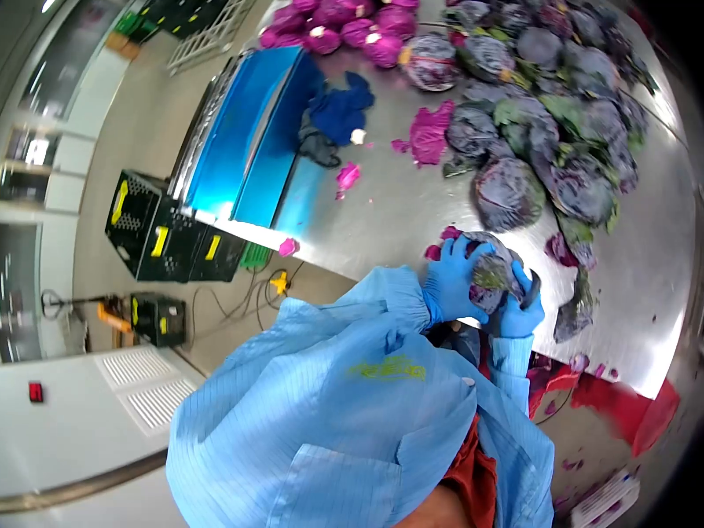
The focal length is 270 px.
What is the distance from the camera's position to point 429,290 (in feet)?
1.372

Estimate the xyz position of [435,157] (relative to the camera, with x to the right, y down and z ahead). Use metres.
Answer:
(0.196, -0.241, 0.566)

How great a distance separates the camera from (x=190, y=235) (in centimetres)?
98.5

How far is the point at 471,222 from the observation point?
1.763ft

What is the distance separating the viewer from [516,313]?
1.195ft

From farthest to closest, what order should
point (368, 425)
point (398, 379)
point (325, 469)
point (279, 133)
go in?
point (279, 133), point (398, 379), point (368, 425), point (325, 469)

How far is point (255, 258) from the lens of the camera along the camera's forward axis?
1.463 metres

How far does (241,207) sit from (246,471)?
0.629 m

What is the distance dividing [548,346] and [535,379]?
279 mm

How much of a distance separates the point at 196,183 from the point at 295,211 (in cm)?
27.3

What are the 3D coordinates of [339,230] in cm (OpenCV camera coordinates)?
(-2.8, -7.9, 63.2)

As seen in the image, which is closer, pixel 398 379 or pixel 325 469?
pixel 325 469

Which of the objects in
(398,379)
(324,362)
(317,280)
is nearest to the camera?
(324,362)

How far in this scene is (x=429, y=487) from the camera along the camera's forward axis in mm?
136

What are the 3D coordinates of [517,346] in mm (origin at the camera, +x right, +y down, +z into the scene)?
(266, 127, 356)

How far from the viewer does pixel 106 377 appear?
1071 mm

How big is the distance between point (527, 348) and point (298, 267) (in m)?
1.291

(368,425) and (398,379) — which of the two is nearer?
(368,425)

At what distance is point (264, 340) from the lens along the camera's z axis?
10.47 inches

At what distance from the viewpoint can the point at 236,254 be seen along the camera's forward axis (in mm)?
1272

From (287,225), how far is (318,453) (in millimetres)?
598

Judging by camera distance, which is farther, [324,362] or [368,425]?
[324,362]

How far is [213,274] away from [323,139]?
0.906 meters
